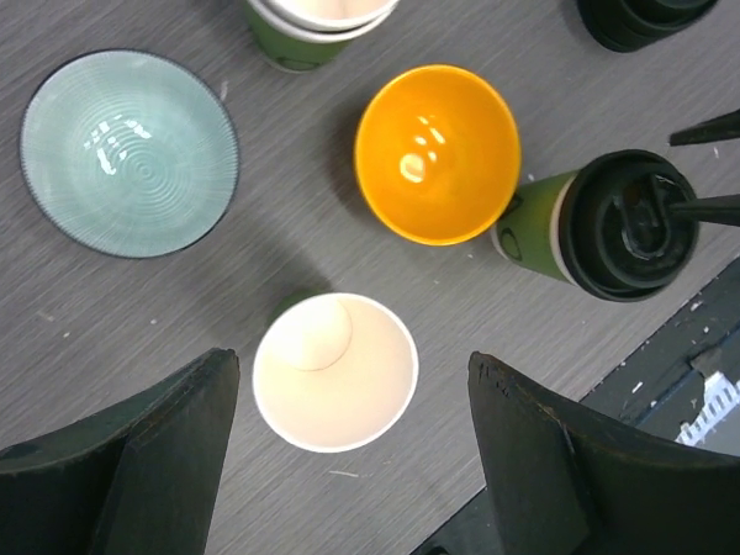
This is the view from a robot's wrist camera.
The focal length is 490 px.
gripper has to go left to reach the orange bowl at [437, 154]? nope
Teleop check — nudging the hand 10 inches forward, would it still be short of the orange bowl? nope
